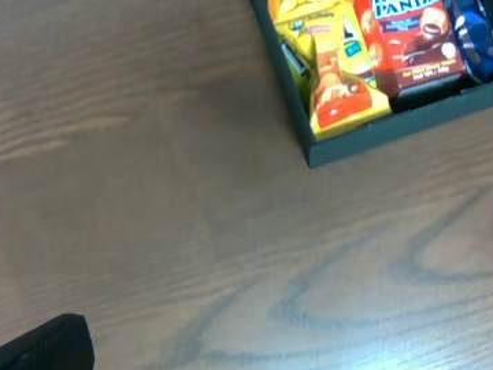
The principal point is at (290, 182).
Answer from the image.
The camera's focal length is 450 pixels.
<question>camera frame (x right, y down, z forward): where is the blue Cadbury Dairy Milk bar relative to the fingertip point, in cm?</question>
<answer>(15.7, -16.1, 28.3)</answer>
